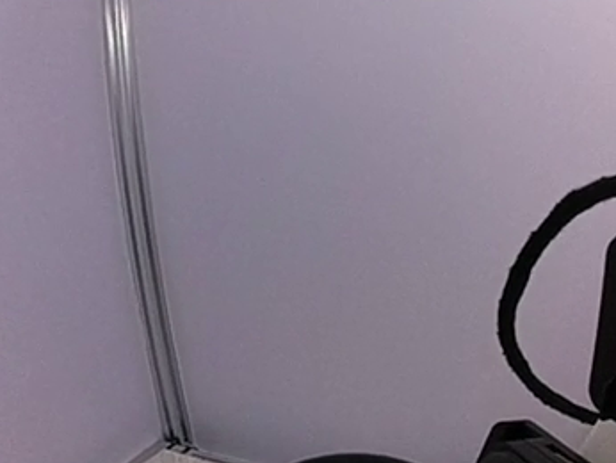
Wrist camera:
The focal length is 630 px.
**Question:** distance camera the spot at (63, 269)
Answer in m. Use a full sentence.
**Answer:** The depth of the spot at (63, 269) is 0.754 meters.

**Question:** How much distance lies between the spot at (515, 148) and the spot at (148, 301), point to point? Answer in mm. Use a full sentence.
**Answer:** The actual distance between the spot at (515, 148) and the spot at (148, 301) is close to 540 millimeters.

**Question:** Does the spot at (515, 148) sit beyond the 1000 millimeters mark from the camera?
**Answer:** no

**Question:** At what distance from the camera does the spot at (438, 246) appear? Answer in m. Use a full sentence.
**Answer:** The spot at (438, 246) sits 0.659 meters from the camera.

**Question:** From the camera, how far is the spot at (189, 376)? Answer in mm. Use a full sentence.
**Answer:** The camera sees the spot at (189, 376) at a depth of 887 millimeters.

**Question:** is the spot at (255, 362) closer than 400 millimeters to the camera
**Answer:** no

